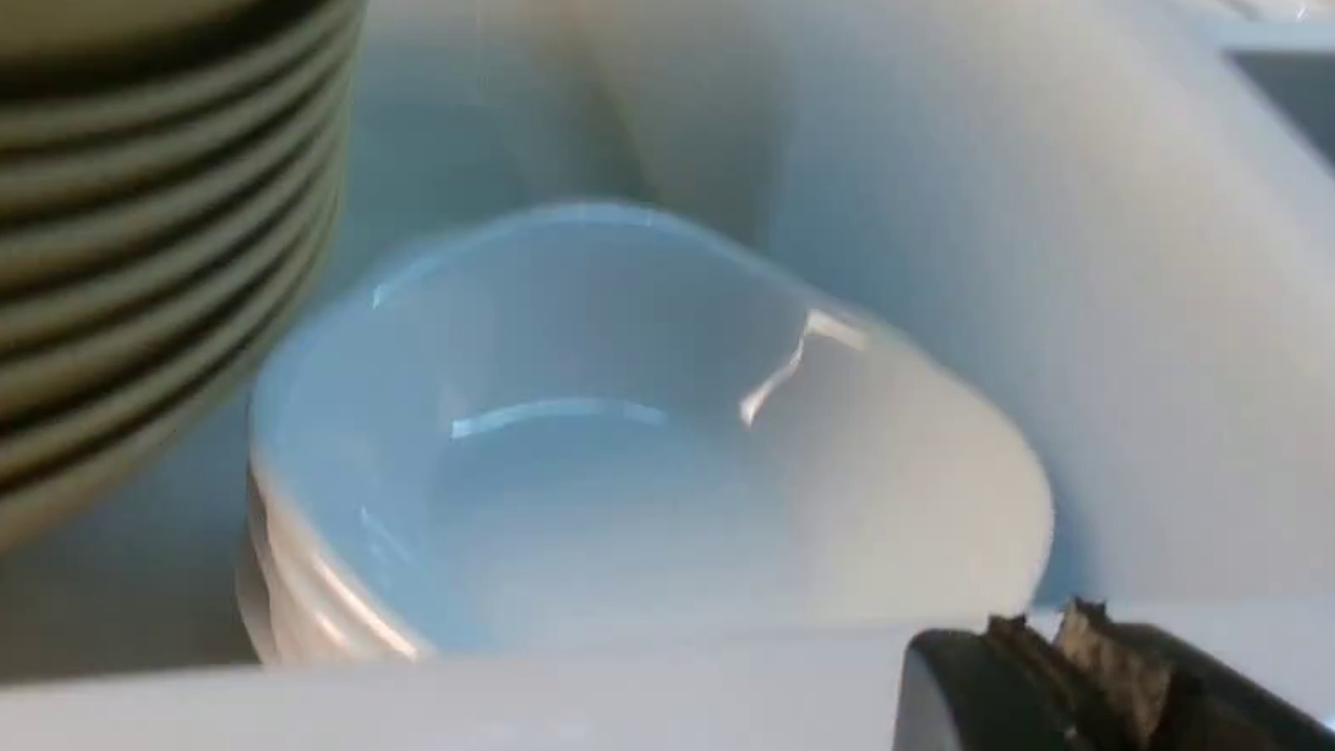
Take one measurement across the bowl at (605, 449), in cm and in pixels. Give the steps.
Real size ~ 13.9 cm
Edge pixels: (253, 450), (979, 395)
Size in pixels = sqrt((979 - 253)**2 + (450 - 395)**2) = 728 px
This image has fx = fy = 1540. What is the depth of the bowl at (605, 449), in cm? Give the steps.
Distance from the camera = focal length * real size / size in pixels = 1540 * 13.9 / 728 = 29.4 cm
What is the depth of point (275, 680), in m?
0.158
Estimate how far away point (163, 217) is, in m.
0.226
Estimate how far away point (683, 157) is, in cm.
44.8
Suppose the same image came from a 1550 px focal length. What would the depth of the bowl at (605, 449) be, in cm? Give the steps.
Distance from the camera = focal length * real size / size in pixels = 1550 * 13.9 / 728 = 29.6 cm
